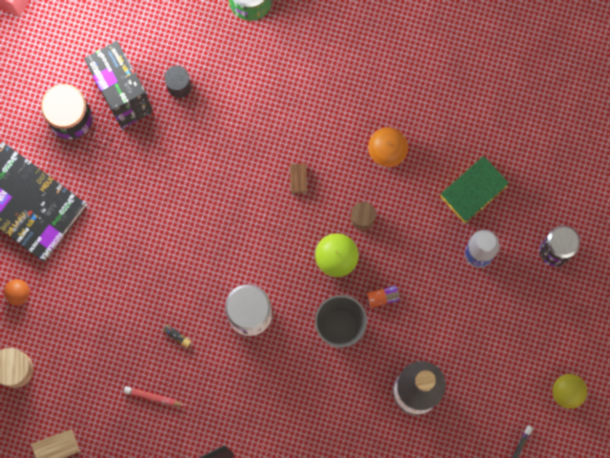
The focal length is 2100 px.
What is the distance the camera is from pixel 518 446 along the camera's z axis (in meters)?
3.472

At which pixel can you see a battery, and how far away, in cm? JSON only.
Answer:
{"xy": [176, 336], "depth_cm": 349.4}

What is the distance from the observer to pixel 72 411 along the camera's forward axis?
3.492 metres

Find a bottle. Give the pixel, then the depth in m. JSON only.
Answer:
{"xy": [481, 248], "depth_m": 3.372}

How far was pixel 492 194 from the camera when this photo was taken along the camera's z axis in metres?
3.513

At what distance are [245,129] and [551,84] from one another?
0.524m

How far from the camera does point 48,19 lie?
358.3 centimetres

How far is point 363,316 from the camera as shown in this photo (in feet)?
11.259

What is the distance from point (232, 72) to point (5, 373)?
2.080 ft

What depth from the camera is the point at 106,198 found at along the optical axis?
3540mm

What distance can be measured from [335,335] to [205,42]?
1.789 ft

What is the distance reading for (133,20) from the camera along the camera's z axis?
141.01 inches

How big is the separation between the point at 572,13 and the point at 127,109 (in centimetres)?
77.8

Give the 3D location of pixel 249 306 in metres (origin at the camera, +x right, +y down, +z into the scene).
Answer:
(-0.090, 0.126, 3.404)

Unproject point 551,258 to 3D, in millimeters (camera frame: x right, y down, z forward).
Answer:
(403, 48, 3440)

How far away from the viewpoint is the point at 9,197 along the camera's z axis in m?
3.515
